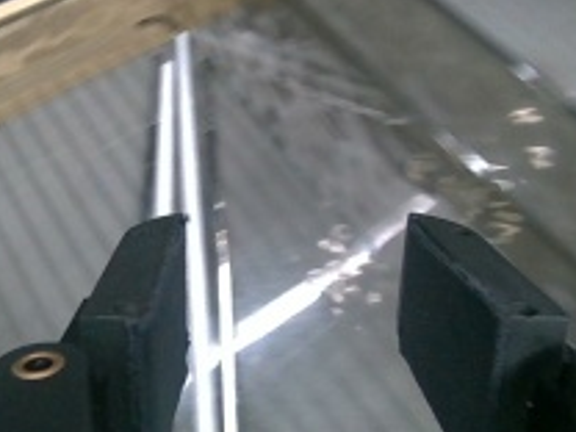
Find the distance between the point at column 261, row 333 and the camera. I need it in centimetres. 20.5 centimetres
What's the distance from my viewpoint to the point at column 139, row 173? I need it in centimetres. 23.4 centimetres
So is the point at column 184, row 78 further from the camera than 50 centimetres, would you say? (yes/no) no
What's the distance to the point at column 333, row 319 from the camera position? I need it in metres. 0.209 metres
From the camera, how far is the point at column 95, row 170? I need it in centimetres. 23.4 centimetres
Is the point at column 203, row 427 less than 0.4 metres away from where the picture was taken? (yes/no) yes
